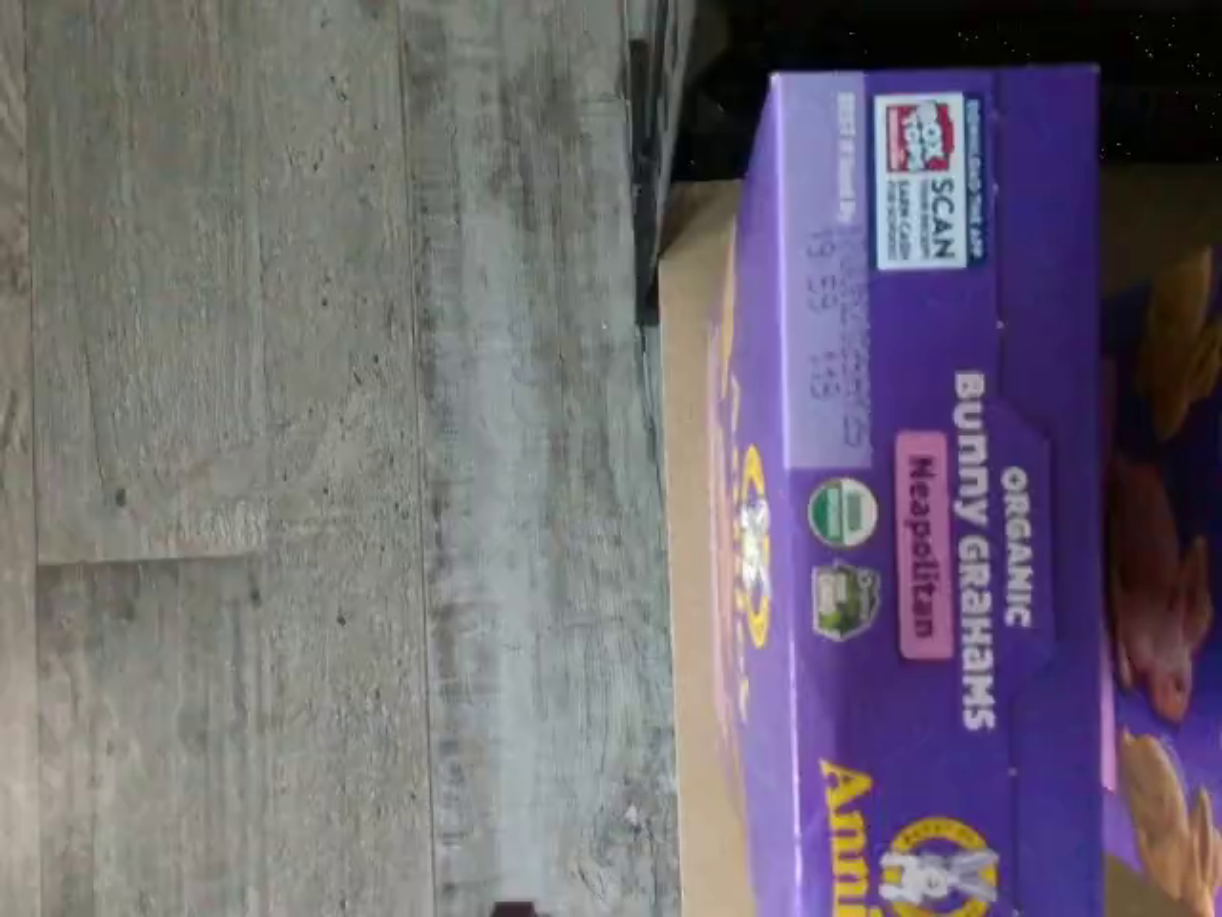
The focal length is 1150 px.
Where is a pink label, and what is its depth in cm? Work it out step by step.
Pixel: (923, 491)
Edge pixels: (920, 432), (927, 659)
Apparent size = sqrt((927 - 920)^2 + (659 - 432)^2) = 227 px
Real size: about 3.2 cm
Distance from the camera = focal length * real size / apparent size = 1150 * 3.2 / 227 = 16.2 cm
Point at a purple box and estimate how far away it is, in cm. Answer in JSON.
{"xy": [905, 362], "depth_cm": 16.2}
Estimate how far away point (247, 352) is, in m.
0.434
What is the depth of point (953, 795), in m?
0.160
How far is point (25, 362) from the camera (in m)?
0.432
